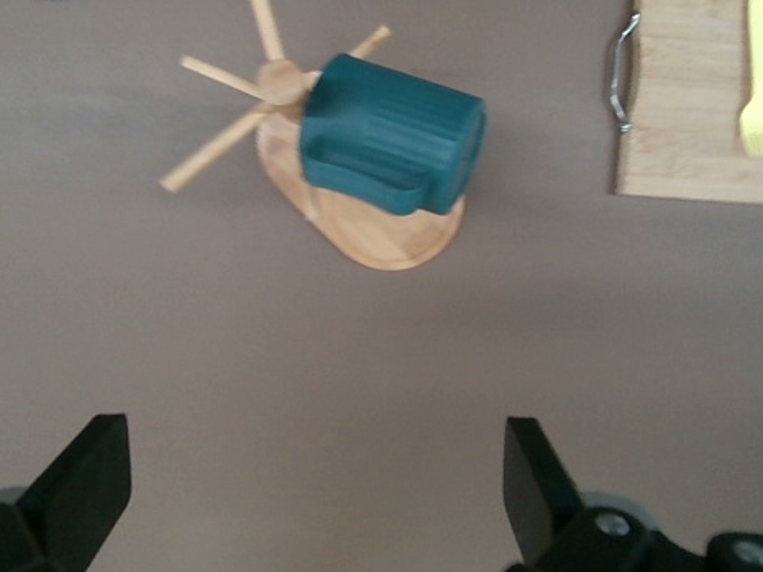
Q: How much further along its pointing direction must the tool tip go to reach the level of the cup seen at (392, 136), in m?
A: 0.215 metres
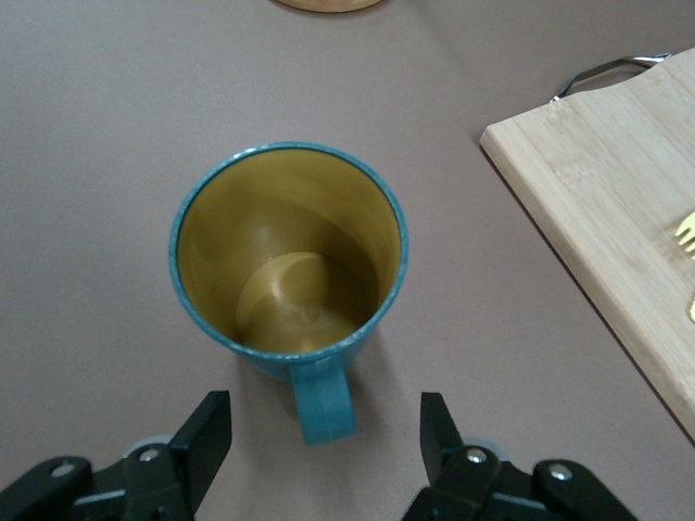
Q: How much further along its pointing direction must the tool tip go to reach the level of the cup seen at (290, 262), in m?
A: 0.075 metres
